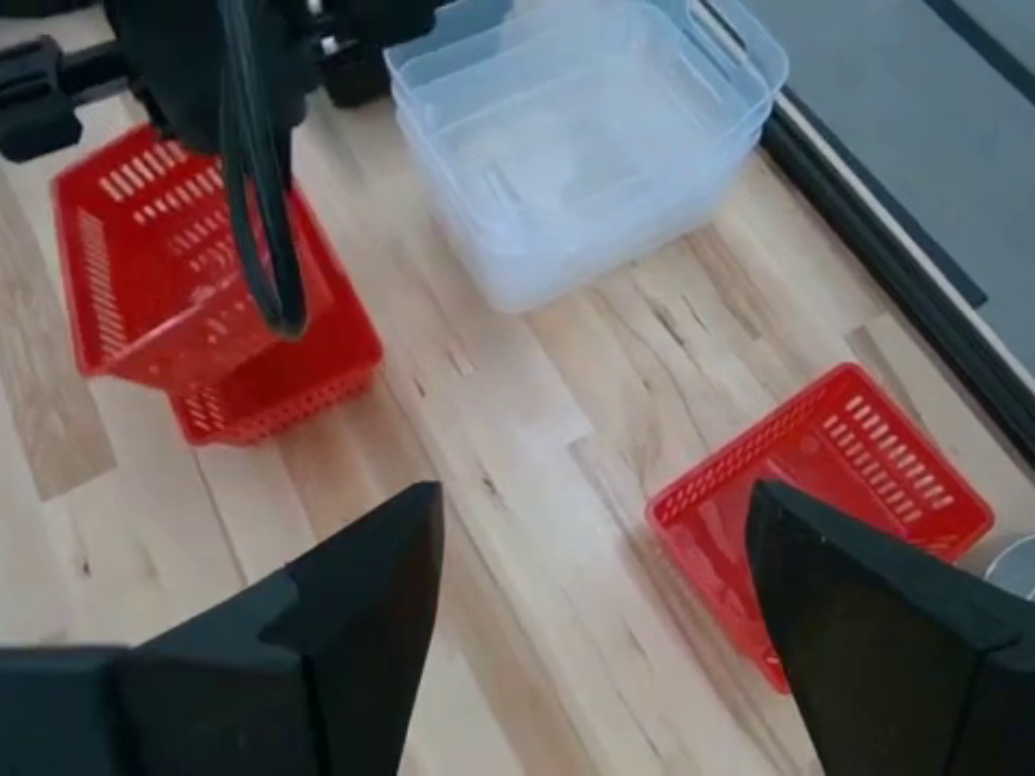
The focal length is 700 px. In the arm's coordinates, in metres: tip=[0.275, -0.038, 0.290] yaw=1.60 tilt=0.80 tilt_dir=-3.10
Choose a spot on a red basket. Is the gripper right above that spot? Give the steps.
Red basket: at (143, 171)
Where the gripper would land: (557, 662)
Offset right in the image ~ -0.239 m
Offset up in the image ~ 0.258 m
Image right, in the arm's axes = (cos(yaw), sin(yaw)) = (cos(1.60), sin(1.60)) = (-0.029, 1.000)
Image up, in the arm's axes = (-sin(yaw), cos(yaw)) = (-1.000, -0.029)
Move = offset right * image right + offset up * image up = -0.239 * (-0.029, 1.000) + 0.258 * (-1.000, -0.029) = (-0.251, -0.246) m
New position = tip + move = (0.275, -0.038) + (-0.251, -0.246) = (0.024, -0.284) m
Distance to move = sqrt((-0.251)**2 + (-0.246)**2) = 0.351 m
Lined up (within 0.02 m)? 0.351 >= 0.02, so no
